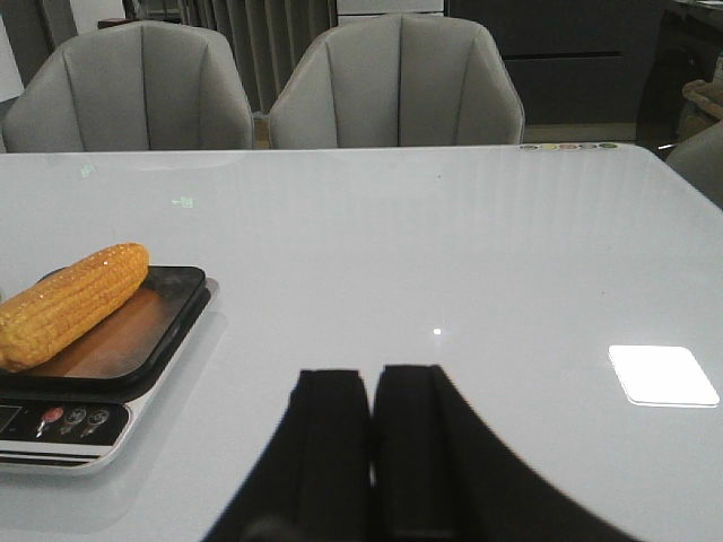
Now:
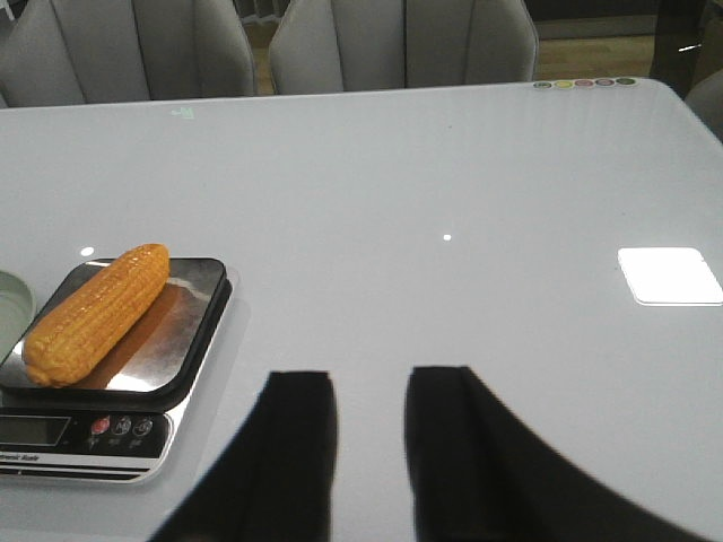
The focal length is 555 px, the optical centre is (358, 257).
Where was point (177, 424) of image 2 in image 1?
[137, 414]
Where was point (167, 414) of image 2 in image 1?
[127, 405]
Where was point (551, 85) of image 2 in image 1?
[537, 147]
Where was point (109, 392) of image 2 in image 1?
[67, 379]
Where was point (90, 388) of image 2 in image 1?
[47, 375]
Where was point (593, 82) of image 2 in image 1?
[577, 146]
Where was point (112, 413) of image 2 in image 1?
[67, 403]
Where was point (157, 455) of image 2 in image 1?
[111, 443]
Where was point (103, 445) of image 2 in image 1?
[53, 433]
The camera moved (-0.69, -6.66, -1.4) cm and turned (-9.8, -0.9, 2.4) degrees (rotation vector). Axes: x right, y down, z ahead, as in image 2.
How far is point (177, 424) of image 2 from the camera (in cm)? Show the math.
Same point in image 1: (137, 414)
Lens distortion: small
With the camera's turn undone = (137, 414) rotated by (9.8, 0.9, -2.4) degrees = (159, 323)
Disparity in y = 323 - 424 = -101 px
Pixels from centre = 323 - 257 = 66 px
Depth = (focal length * move down - pixels from centre * move ahead) / disparity = (555 * (-6.66) - 66 * (-1.4)) / (-101) = (-3696.3 - (-92.4)) / (-101) = -3603.9 / (-101) = 35.7 cm
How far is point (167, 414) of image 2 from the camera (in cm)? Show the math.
Same point in image 1: (127, 405)
Lens distortion: small
With the camera's turn undone = (127, 405) rotated by (9.8, 0.9, -2.4) degrees = (148, 315)
Disparity in y = 315 - 414 = -99 px
Pixels from centre = 315 - 257 = 58 px
Depth = (focal length * move down - pixels from centre * move ahead) / disparity = (555 * (-6.66) - 58 * (-1.4)) / (-99) = (-3696.3 - (-81.2)) / (-99) = -3615.1 / (-99) = 36.5 cm
